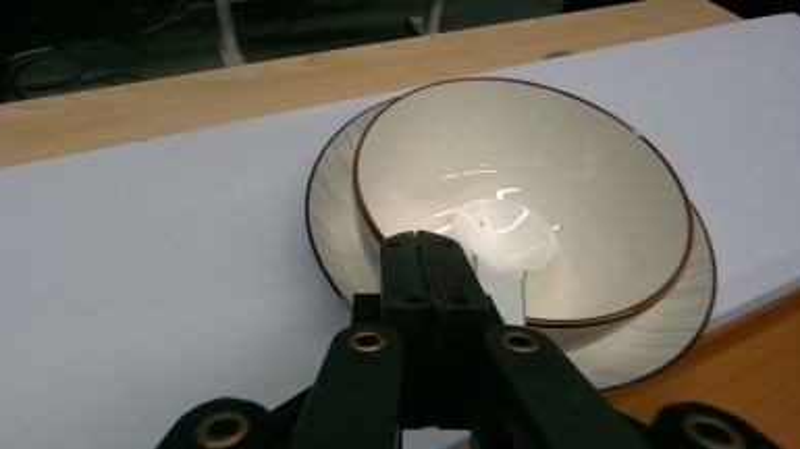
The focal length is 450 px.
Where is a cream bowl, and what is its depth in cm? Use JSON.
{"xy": [524, 177], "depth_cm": 20.2}
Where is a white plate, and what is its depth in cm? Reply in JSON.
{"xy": [649, 333], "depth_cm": 17.6}
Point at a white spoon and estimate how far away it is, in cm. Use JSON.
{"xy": [501, 231], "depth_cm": 20.4}
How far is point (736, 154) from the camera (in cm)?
29.1
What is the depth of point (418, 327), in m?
0.080
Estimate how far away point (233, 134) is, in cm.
27.1
